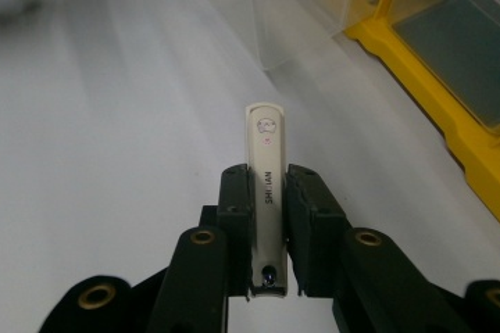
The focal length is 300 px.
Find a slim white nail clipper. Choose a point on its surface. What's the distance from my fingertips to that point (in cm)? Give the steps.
Where the fingertips would meet: pixel (260, 183), depth ~ 11.2 cm
Slim white nail clipper: pixel (264, 114), depth ~ 9.3 cm
Forward = object depth - fingertip depth = 9.3 - 11.2 = -1.9 cm
Right of the fingertips ~ 0.0 cm
Down from the fingertips ~ -2.3 cm
Straight-line distance = sqrt(forward**2 + right**2 + down**2) = sqrt((-1.9)**2 + 0.0**2 + (-2.3)**2) = 3.0 cm
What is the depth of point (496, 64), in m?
0.16
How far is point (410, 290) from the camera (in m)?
0.05
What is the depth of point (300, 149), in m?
0.22
